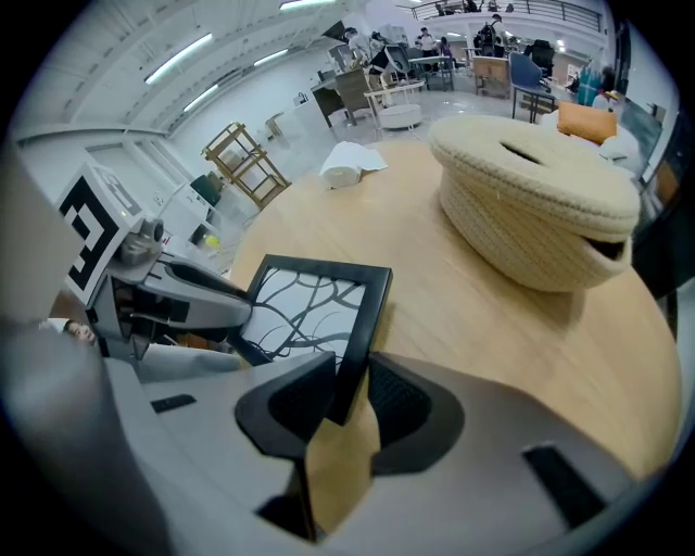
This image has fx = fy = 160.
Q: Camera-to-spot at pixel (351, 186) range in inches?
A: 10.8
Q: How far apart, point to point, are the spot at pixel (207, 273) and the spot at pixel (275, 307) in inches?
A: 3.5
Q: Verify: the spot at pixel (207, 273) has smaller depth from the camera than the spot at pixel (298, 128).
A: Yes
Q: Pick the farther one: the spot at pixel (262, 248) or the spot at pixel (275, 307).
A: spot at pixel (262, 248)
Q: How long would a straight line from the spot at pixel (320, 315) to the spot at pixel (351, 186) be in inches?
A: 9.6
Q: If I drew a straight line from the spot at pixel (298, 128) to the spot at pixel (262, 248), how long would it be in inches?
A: 155.4
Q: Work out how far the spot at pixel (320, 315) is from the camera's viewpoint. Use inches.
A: 4.9
